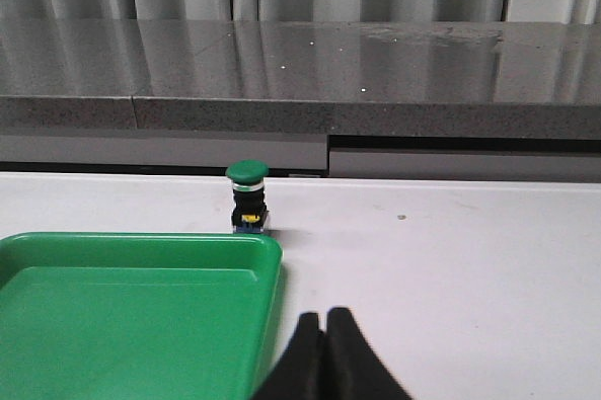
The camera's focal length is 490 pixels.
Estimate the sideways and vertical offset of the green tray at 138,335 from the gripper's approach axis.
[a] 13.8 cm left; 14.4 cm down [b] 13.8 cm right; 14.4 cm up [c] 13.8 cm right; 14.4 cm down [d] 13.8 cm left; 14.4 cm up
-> [a] 13.8 cm left; 14.4 cm down
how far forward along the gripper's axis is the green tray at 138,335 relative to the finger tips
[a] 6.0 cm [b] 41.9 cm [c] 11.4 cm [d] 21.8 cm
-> [d] 21.8 cm
